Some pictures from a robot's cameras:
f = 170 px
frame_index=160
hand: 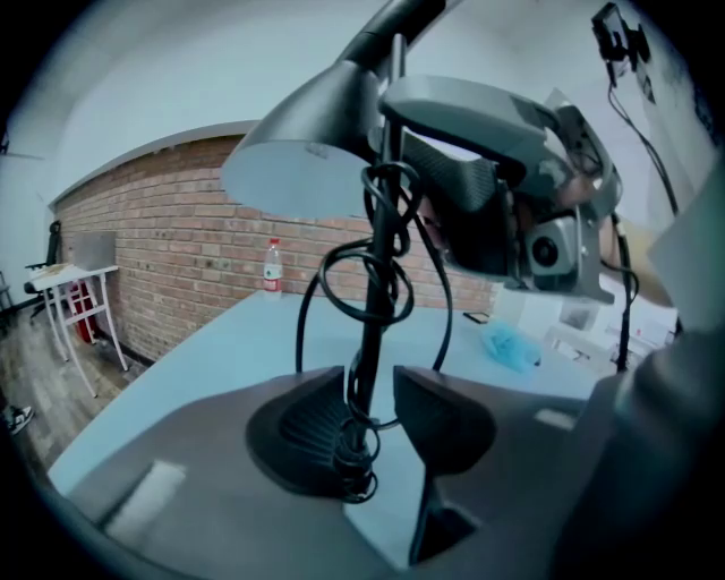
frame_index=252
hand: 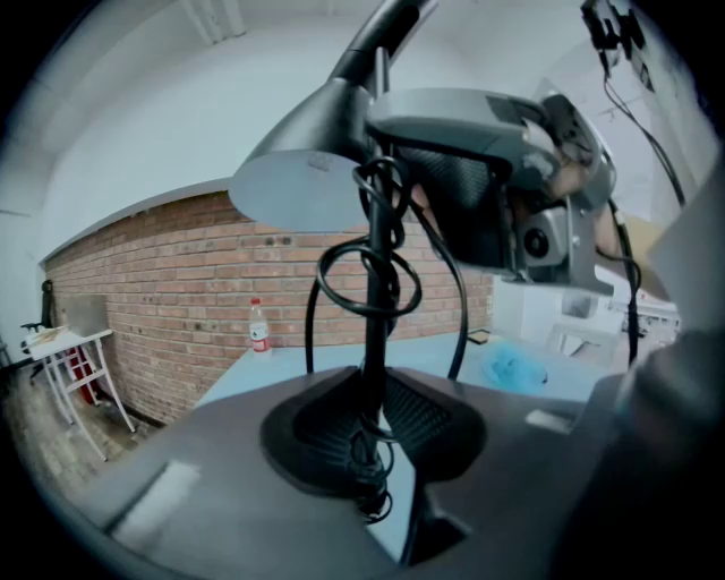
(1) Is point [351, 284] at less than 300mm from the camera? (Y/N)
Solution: N
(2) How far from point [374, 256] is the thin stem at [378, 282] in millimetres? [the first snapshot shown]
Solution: 15mm
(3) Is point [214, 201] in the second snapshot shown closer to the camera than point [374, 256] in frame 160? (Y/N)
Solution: N
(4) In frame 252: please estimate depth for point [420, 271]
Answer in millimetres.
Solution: 742mm
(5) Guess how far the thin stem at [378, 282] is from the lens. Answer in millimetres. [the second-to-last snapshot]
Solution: 97mm
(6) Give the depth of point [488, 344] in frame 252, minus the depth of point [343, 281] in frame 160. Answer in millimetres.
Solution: -228mm
